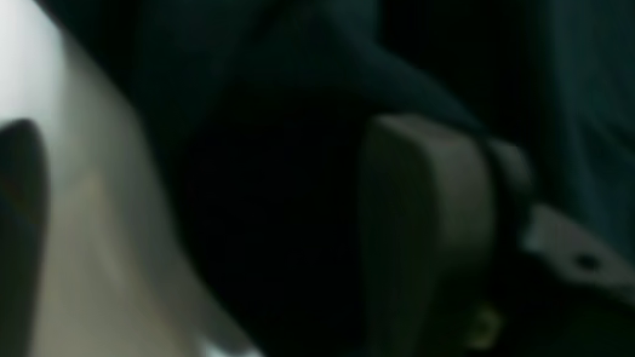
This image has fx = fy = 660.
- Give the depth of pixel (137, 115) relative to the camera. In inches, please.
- 5 inches
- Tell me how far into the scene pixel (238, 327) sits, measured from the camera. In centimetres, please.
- 13 centimetres
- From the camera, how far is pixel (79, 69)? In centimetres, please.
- 13 centimetres
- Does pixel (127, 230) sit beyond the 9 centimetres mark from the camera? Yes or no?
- yes
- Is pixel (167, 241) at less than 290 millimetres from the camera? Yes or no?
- yes
